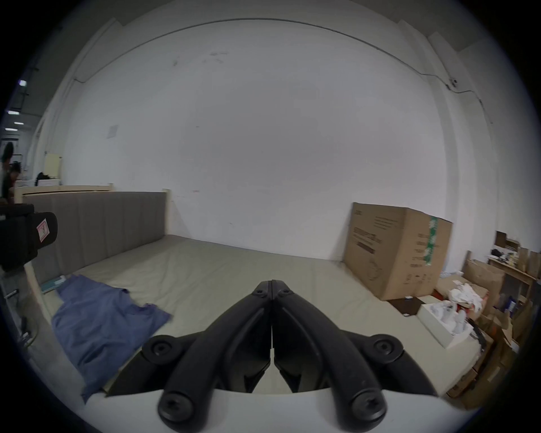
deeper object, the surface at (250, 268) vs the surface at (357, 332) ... The surface at (250, 268).
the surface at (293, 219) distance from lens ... 119 cm.
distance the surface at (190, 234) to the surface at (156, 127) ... 108 cm.
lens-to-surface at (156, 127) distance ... 111 cm.
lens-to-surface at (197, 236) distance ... 122 cm.
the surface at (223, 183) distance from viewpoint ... 117 cm.
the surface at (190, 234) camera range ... 122 cm.
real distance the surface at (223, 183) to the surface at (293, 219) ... 60 cm.
